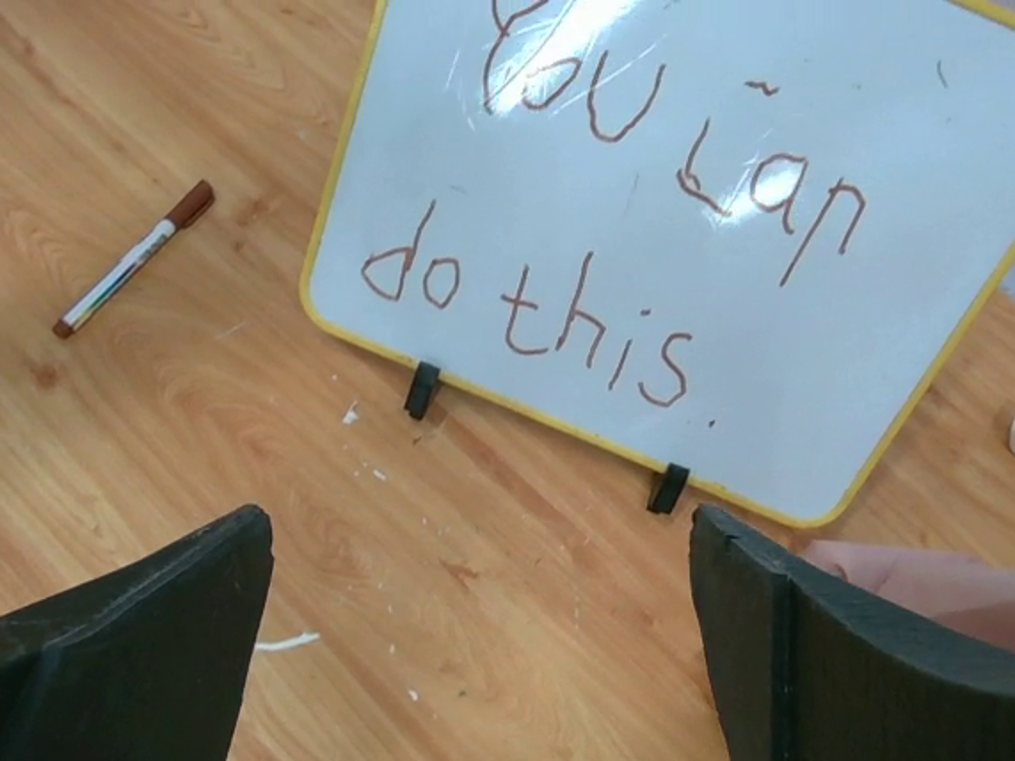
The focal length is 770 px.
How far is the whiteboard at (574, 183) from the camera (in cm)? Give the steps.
True span ≈ 34.9 cm
Opposite edges: (345, 117), (983, 301)
Span in pixels = √((983 − 345)² + (301 − 117)²) = 664 px
Distance = focal length × true span / span in pixels = 770 × 34.9 / 664 = 40.5 cm
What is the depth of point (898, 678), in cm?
7.0
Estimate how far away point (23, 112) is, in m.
0.513
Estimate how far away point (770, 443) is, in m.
0.442
